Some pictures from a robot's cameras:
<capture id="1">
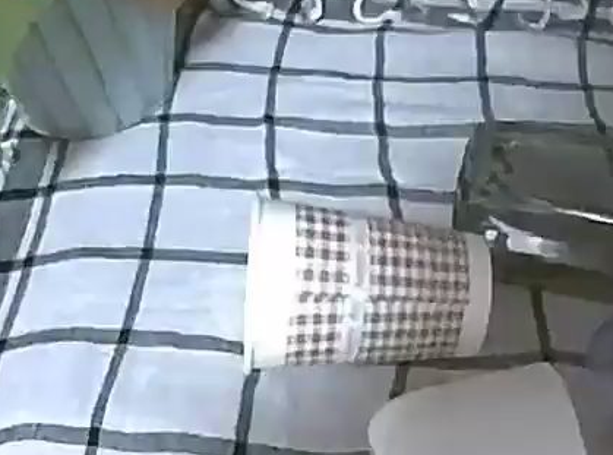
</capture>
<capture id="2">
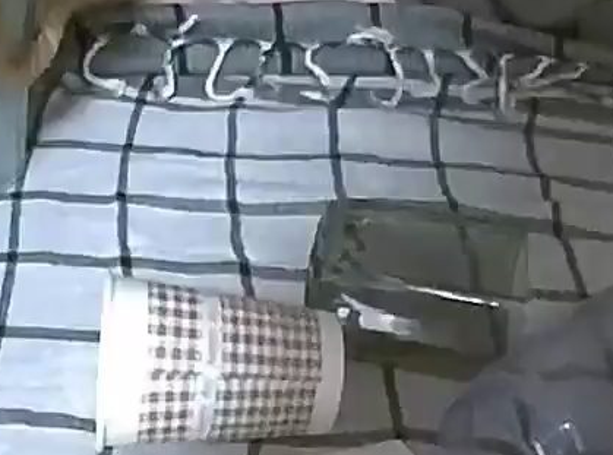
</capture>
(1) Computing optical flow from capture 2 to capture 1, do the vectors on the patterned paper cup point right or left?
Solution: Right.
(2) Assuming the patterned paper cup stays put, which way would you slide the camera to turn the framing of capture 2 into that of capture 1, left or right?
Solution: Left.
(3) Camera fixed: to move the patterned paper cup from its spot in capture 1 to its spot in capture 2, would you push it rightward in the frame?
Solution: No.
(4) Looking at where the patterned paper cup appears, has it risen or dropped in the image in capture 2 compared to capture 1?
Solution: Dropped.
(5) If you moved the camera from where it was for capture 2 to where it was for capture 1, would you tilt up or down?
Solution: Down.
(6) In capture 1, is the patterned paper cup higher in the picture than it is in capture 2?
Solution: Yes.
